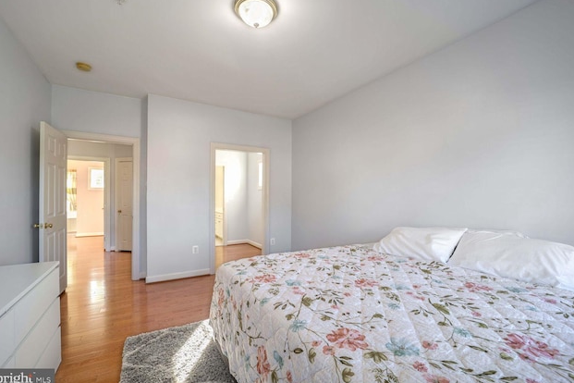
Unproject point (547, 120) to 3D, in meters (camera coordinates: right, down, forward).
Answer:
(1.80, -0.49, 1.69)

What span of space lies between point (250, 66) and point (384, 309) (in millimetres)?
2540

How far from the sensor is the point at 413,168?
2489mm

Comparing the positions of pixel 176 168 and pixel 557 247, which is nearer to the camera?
pixel 557 247

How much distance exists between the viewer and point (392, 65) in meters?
2.56

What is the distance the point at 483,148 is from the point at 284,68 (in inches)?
79.8

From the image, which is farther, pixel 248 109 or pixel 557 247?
pixel 248 109

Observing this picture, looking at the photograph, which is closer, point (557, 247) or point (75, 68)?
point (557, 247)

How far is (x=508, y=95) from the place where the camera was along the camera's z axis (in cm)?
186

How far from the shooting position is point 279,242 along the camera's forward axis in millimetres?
4423

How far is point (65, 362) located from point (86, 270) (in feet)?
8.88

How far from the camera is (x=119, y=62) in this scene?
2.53 meters

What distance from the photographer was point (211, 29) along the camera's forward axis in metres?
2.02

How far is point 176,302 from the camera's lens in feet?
9.06

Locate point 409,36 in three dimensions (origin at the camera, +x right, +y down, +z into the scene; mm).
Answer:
(1057, -1340, 2113)

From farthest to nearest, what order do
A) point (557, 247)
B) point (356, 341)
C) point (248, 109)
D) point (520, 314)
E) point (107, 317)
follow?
point (248, 109) > point (107, 317) > point (557, 247) > point (520, 314) > point (356, 341)

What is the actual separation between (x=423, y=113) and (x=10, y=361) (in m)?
3.32

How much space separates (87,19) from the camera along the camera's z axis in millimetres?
1920

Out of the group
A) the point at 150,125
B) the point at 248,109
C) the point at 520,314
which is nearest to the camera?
the point at 520,314

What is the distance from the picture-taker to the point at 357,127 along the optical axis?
3.14 m

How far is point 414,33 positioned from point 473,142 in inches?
41.4

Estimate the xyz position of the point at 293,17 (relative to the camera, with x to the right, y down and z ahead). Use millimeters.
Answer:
(50, -1346, 1883)

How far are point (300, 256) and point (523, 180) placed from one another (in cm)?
174
